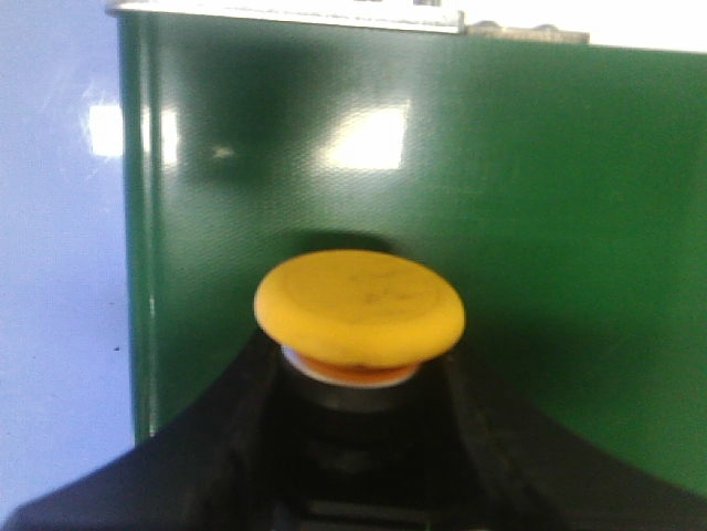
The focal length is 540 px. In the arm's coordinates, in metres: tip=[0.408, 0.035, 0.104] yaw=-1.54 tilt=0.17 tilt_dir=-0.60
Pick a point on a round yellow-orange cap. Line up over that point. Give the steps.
Round yellow-orange cap: pixel (345, 306)
Going straight down, the gripper lands at: (352, 398)
Error right in the image ≈ -0.003 m
Error up in the image ≈ 0.024 m
Image right, in the arm's axes = (cos(yaw), sin(yaw)) = (cos(-1.54), sin(-1.54)) = (0.031, -1.000)
Image up, in the arm's axes = (-sin(yaw), cos(yaw)) = (1.000, 0.031)
Move = error right × image right + error up × image up = -0.003 × (0.031, -1.000) + 0.024 × (1.000, 0.031) = (0.024, 0.004) m
Target = tip + move = (0.408, 0.035) + (0.024, 0.004) = (0.432, 0.039) m
Distance to move = √(0.024² + 0.004²) = 0.024 m
Lined up to begin with (within 0.02 m)? 0.024 ≥ 0.02, so no
